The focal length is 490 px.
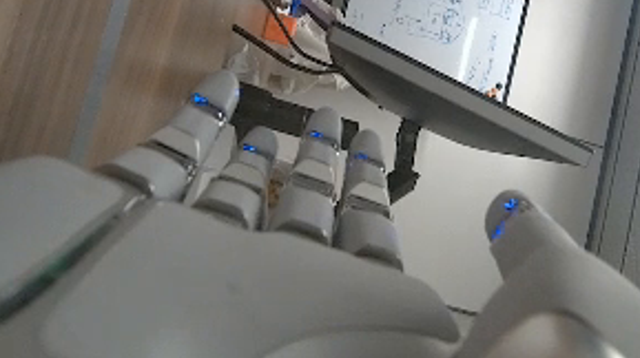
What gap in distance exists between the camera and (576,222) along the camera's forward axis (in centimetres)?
232.2

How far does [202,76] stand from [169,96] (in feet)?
0.268

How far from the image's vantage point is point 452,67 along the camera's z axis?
6.498 ft

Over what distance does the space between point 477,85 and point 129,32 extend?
6.252 feet

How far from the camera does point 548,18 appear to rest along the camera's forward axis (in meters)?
2.170

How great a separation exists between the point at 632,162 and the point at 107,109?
2347 millimetres

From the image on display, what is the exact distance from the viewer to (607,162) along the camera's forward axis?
7.344 feet

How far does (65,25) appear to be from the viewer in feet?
0.712

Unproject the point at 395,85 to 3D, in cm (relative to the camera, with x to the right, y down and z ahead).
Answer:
(9.8, -11.2, 61.0)

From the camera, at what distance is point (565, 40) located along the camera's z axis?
7.178 ft

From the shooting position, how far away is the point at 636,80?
2.103m

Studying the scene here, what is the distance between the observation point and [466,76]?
1.986 m

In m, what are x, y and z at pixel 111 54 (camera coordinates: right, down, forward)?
(-0.106, -0.062, 0.269)

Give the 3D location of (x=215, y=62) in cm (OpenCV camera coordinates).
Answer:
(-9.8, -10.7, 48.8)

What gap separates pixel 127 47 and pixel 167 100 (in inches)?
3.85

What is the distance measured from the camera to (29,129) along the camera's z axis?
219mm
